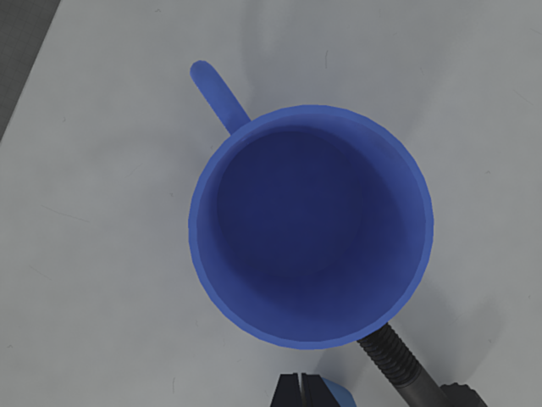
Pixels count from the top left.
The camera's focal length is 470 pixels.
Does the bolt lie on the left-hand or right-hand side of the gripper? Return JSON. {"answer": "right"}
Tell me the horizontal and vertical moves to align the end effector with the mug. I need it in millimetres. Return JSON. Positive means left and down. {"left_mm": -14, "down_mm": -32}
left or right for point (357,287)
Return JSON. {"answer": "right"}
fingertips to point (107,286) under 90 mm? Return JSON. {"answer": false}
